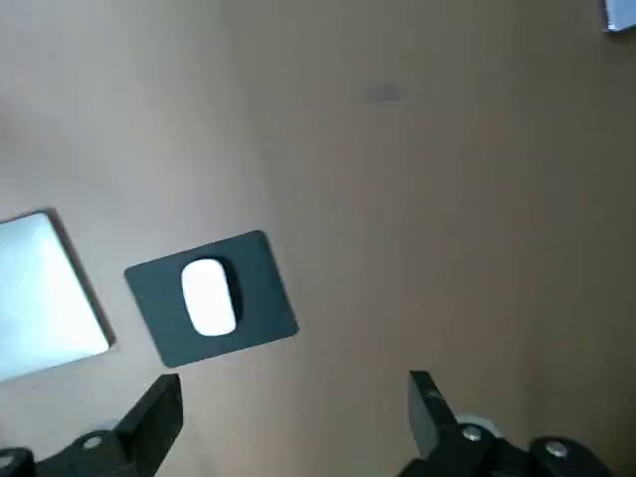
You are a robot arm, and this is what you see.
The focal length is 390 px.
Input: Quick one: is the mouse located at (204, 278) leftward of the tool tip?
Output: Yes
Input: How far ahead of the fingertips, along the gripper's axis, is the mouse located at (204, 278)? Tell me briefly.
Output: Around 36.0 centimetres forward.
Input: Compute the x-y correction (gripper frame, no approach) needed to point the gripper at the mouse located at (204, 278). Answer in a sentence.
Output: It's 14.8 centimetres left and 3.9 centimetres down.
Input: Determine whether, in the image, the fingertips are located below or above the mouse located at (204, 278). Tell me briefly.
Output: In the image, the fingertips are below the mouse located at (204, 278).
